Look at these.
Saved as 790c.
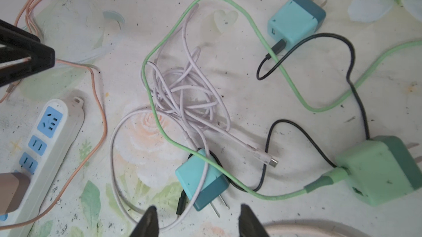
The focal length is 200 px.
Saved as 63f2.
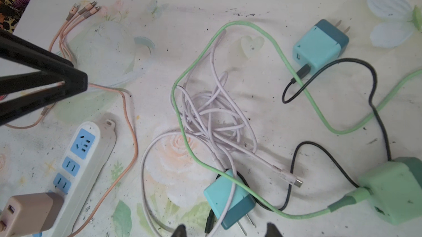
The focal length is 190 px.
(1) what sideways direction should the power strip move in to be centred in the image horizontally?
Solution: Right
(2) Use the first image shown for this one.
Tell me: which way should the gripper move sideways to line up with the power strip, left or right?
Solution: Left
